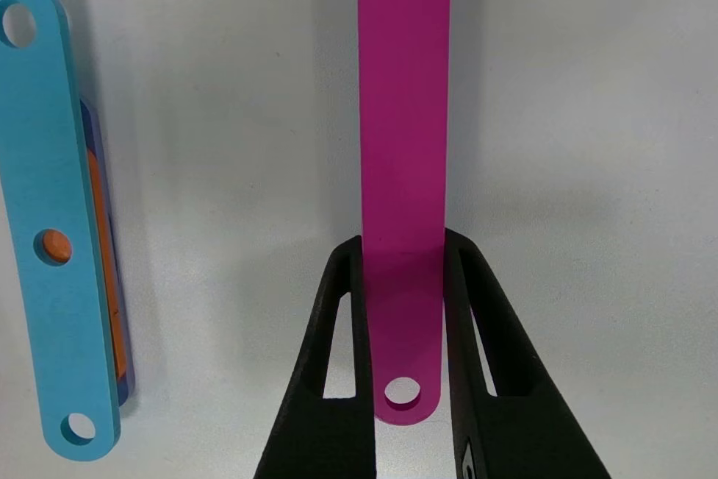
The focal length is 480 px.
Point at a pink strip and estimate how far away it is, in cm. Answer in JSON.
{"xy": [401, 24], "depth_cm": 9.9}
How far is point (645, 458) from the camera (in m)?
0.14
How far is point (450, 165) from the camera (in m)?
0.12
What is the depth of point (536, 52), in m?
0.12
